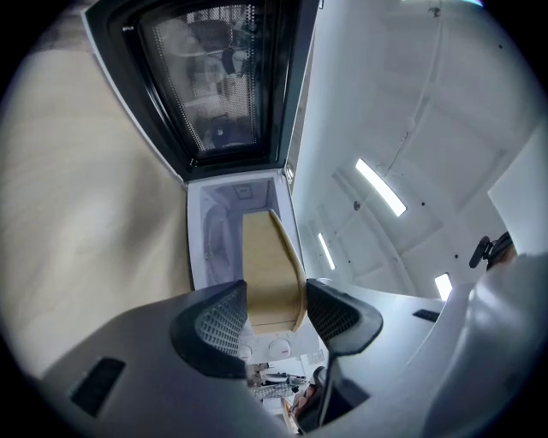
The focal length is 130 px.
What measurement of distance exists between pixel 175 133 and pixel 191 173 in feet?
0.303

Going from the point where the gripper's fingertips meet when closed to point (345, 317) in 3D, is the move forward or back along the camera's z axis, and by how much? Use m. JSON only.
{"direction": "back", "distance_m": 0.048}

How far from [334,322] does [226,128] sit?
27.7cm

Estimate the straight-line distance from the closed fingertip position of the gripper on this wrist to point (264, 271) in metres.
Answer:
0.018

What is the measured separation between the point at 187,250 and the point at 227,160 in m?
0.216

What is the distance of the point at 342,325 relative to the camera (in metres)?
0.064

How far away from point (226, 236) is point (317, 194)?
4.111 metres

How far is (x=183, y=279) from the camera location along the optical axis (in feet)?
0.716

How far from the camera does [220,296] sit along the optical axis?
0.253 ft

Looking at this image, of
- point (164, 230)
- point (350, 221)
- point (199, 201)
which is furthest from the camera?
point (350, 221)

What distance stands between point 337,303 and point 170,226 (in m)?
0.286

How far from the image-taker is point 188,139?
17.8 cm

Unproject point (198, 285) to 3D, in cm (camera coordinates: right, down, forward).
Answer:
(-15.9, 14.0, 22.8)

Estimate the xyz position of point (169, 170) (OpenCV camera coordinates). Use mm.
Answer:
(-216, -97, 212)

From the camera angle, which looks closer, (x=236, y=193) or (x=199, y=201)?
(x=199, y=201)

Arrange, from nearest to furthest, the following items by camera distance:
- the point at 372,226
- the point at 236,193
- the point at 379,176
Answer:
1. the point at 236,193
2. the point at 379,176
3. the point at 372,226

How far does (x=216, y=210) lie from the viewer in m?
0.358

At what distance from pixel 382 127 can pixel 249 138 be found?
10.590ft

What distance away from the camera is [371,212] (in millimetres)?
2560

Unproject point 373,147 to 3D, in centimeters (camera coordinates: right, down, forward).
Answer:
(213.4, -152.6, 217.9)

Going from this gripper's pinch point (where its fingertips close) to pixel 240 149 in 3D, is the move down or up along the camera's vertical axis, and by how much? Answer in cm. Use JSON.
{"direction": "up", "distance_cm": 18.6}

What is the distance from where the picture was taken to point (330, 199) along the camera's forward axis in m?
3.962

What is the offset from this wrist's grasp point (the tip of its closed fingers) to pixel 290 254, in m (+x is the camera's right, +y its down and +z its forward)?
(0.006, -0.020, 0.005)

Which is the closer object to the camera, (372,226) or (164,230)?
(164,230)

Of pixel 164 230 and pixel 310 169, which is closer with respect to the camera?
pixel 164 230

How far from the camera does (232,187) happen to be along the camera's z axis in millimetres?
369

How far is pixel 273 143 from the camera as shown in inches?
8.54
